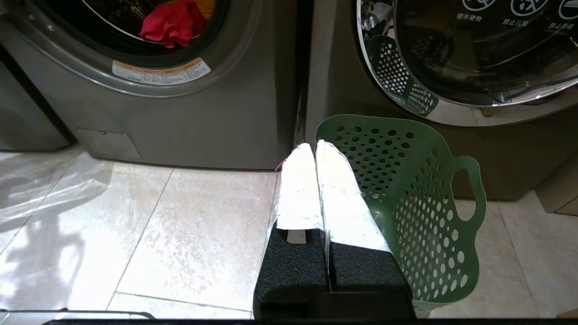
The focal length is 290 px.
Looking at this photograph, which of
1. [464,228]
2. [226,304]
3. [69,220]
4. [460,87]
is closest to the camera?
[464,228]

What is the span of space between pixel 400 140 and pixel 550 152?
387 mm

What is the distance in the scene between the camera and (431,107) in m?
0.61

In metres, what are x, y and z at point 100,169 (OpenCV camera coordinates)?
(-0.624, 0.020, 0.924)

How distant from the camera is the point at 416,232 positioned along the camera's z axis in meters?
0.68

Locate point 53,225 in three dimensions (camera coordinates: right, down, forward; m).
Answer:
(-0.673, 0.172, 0.795)

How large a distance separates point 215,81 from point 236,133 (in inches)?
6.73

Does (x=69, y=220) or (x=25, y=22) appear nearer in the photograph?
(x=25, y=22)

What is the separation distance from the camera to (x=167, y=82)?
660 mm

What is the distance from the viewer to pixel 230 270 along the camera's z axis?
735 mm

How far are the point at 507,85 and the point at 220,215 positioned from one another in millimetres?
750

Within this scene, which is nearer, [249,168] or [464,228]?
[464,228]

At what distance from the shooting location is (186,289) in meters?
0.70

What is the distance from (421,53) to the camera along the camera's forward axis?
54.2 centimetres

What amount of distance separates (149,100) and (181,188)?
29.2 centimetres

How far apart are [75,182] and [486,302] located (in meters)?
1.18

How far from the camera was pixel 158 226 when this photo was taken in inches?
31.59

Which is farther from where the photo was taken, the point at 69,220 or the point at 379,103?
the point at 69,220

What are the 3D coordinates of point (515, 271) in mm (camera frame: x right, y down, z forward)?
(557, 274, 730)

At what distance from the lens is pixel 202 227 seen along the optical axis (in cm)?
80.8

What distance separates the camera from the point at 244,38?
58.1 cm

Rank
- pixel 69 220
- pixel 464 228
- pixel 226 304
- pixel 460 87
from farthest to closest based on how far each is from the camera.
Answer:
1. pixel 69 220
2. pixel 226 304
3. pixel 460 87
4. pixel 464 228

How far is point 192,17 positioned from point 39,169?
728mm
